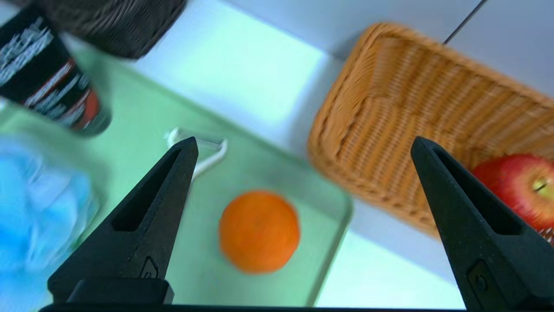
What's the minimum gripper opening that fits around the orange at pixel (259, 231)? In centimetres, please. 6.8 centimetres wide.
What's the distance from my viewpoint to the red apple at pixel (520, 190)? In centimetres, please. That's 25.4 centimetres.
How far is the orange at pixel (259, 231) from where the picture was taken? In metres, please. About 0.221 metres.
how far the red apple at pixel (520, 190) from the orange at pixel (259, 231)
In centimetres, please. Somewhere around 24.0 centimetres.
